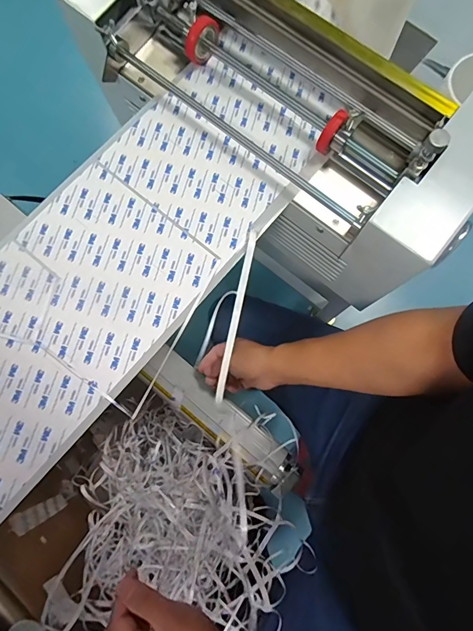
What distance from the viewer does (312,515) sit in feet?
1.758

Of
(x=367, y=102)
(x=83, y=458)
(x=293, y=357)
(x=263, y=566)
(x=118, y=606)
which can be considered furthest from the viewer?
(x=83, y=458)

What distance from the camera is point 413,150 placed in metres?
0.431

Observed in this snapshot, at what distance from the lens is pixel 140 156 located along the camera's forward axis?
0.455m

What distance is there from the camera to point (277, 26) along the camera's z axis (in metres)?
0.447

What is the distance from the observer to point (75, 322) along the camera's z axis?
40.5 centimetres

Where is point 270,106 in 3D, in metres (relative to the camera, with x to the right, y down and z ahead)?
(0.041, -0.249, 0.469)

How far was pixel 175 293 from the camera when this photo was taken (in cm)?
41.6

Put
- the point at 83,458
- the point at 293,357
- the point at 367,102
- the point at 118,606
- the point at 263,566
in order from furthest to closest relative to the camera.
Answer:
the point at 83,458 > the point at 263,566 > the point at 293,357 > the point at 367,102 > the point at 118,606

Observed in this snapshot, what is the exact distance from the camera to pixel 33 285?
41.6 centimetres

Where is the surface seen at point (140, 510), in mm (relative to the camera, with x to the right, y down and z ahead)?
(-154, 314, 631)

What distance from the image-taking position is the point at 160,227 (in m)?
0.434

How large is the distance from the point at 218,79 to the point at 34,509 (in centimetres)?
87.4

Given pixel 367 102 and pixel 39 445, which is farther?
pixel 367 102

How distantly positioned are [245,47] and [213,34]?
0.044 metres

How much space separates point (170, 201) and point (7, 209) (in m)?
0.376

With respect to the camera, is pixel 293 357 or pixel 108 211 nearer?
pixel 108 211

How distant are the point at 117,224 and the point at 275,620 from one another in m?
0.554

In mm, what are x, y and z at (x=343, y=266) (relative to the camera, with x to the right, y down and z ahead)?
(139, -64, 509)

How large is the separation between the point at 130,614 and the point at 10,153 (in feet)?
5.263

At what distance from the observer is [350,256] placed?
0.470 metres

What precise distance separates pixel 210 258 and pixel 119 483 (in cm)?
47.4
